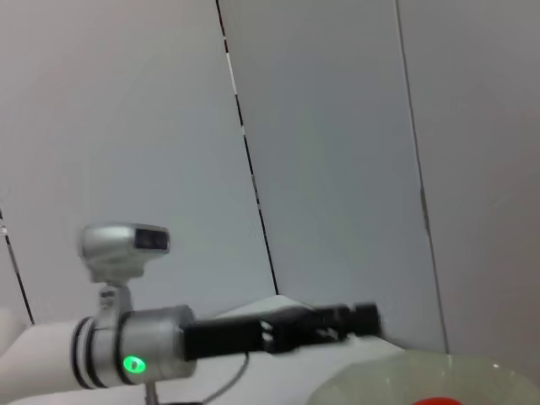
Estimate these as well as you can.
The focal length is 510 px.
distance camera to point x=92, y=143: 798 millimeters.
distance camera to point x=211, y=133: 885 millimeters.
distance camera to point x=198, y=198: 882 millimeters.
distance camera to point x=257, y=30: 800 millimeters.
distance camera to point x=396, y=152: 603 millimeters.
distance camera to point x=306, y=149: 760 millimeters.
